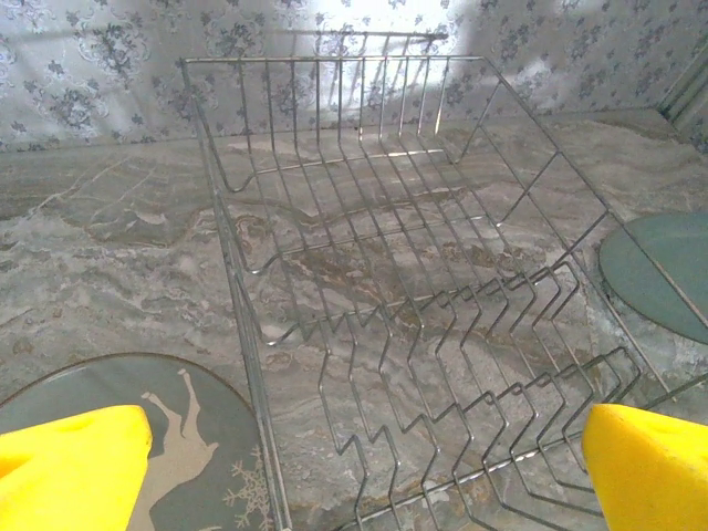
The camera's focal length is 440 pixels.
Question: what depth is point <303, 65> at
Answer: 49.6 centimetres

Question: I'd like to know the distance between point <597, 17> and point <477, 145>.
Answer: 22.5 centimetres

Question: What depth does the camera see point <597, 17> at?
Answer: 56.0 centimetres

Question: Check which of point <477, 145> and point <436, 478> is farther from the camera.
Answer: point <477, 145>

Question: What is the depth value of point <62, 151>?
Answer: 46.5 centimetres

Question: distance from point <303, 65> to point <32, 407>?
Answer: 41.7 centimetres

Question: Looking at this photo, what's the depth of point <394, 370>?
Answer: 37.9 centimetres

